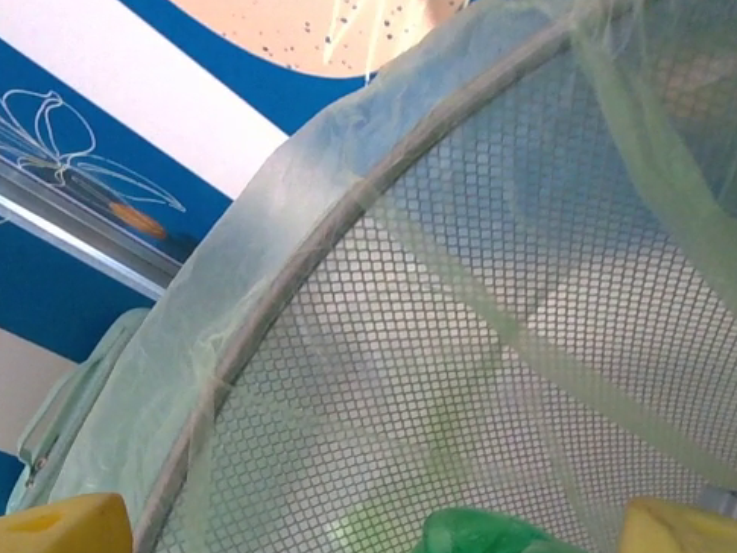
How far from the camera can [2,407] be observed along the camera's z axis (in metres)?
0.585

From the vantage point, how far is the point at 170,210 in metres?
0.510

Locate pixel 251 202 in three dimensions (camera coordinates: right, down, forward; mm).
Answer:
(-37, -23, 189)

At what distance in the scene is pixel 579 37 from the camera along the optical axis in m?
0.136

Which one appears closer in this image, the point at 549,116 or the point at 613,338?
the point at 549,116

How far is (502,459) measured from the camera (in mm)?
220

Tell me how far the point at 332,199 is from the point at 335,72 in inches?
4.12

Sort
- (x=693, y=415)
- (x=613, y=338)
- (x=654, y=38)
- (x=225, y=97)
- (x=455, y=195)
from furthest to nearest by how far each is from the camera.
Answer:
(x=225, y=97) → (x=693, y=415) → (x=613, y=338) → (x=455, y=195) → (x=654, y=38)

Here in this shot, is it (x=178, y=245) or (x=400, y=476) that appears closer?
(x=400, y=476)

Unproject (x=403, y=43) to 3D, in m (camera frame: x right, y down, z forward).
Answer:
(0.013, -0.087, 0.227)

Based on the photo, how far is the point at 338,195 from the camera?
0.175 m

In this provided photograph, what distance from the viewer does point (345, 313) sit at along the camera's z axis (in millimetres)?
188

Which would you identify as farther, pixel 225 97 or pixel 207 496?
pixel 225 97

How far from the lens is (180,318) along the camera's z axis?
7.36 inches

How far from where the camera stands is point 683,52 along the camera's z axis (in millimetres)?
127

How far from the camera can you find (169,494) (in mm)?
174

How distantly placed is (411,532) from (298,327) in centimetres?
8.9

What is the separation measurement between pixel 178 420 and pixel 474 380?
0.099m

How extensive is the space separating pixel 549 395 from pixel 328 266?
0.097 m

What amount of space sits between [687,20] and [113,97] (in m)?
0.331

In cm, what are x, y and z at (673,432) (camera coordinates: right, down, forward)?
(12.0, 6.1, 23.0)

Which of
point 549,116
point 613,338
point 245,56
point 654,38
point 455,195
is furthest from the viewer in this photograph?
point 245,56

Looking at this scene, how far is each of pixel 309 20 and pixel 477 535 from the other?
0.194 metres
